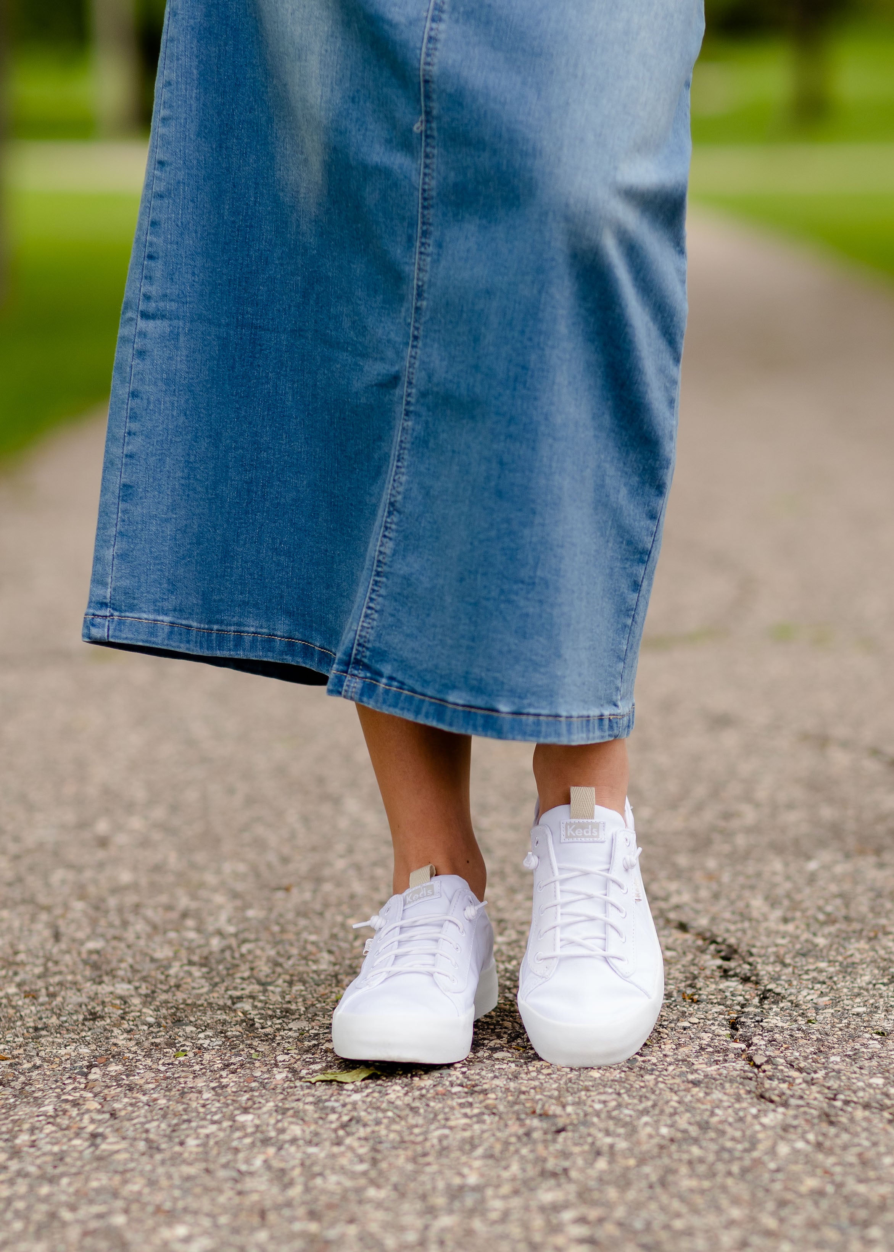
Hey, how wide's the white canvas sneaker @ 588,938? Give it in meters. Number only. 0.088
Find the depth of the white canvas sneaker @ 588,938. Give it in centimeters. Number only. 154.5
